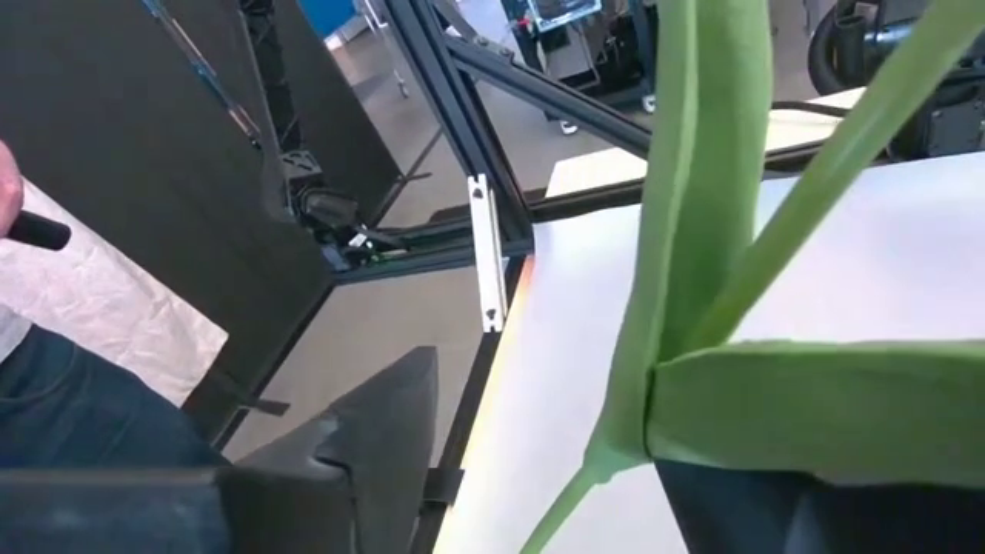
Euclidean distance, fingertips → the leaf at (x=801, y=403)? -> Looks like 59 mm.
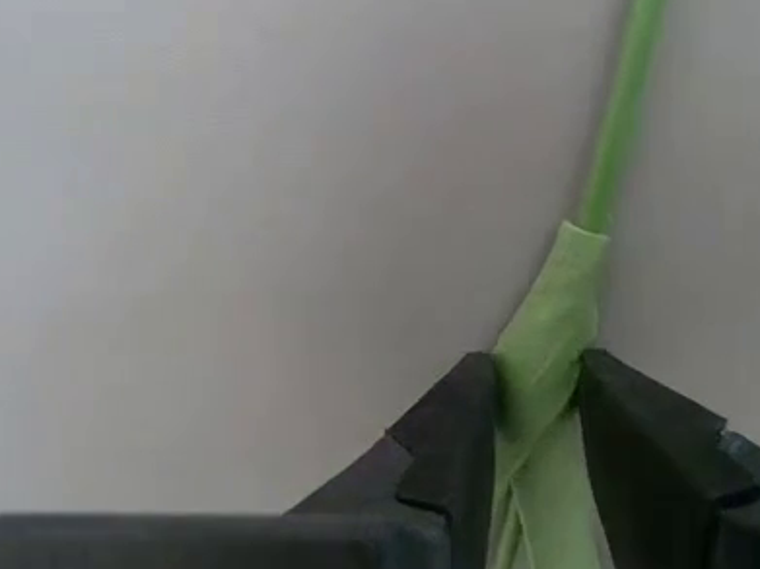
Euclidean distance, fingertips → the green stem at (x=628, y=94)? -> Looks like 51 mm.
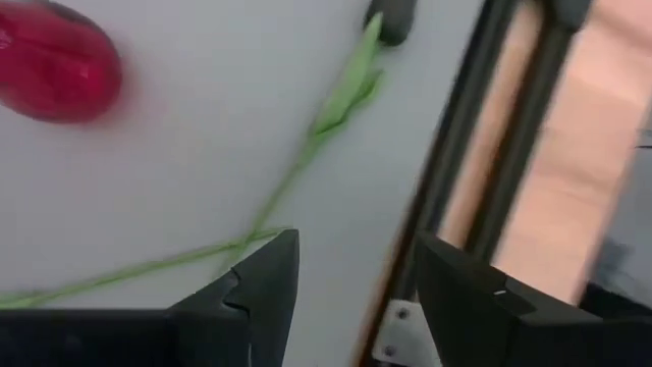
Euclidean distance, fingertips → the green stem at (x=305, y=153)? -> Looks like 135 mm.
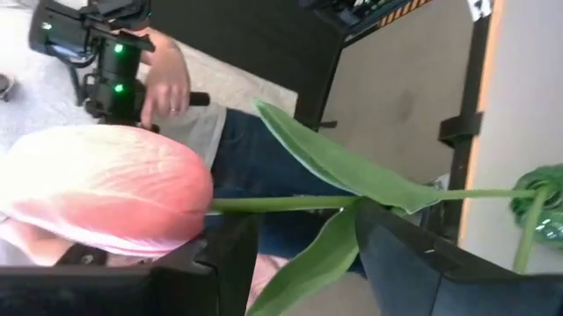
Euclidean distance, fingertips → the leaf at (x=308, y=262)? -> Looks like 21 mm.
